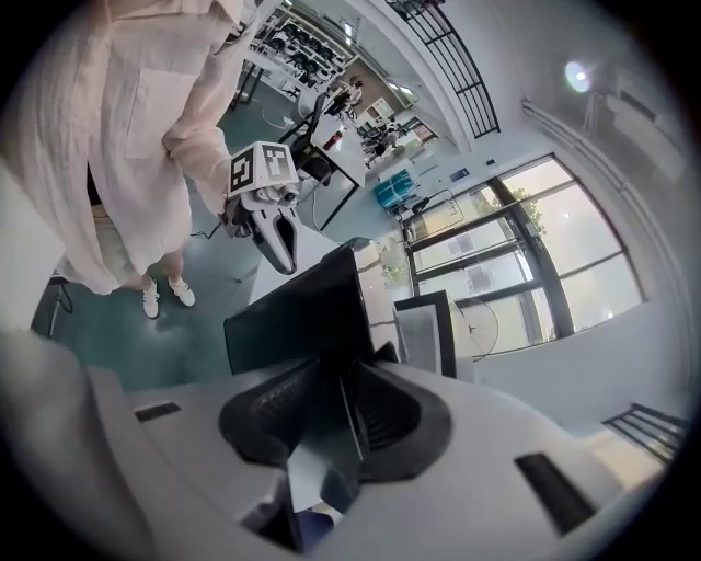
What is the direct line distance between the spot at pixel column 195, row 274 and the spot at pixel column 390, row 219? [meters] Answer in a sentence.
Measured in 3D, the distance from the spot at pixel column 195, row 274 to the spot at pixel column 390, row 219 is 3.82 metres.
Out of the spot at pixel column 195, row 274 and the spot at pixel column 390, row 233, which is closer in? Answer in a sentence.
Between the spot at pixel column 195, row 274 and the spot at pixel column 390, row 233, the lens is nearest to the spot at pixel column 195, row 274.
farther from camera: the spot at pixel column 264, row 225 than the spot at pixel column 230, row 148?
No
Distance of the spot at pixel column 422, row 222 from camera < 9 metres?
Yes
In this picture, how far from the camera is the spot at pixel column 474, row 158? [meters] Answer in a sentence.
The spot at pixel column 474, row 158 is at a depth of 2.86 metres.
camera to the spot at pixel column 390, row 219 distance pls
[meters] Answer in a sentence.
Relative to the camera, the spot at pixel column 390, row 219 sits at a depth of 3.74 metres.
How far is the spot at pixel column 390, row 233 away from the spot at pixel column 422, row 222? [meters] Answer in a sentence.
The direct distance between the spot at pixel column 390, row 233 and the spot at pixel column 422, row 222 works out to 1.08 metres.
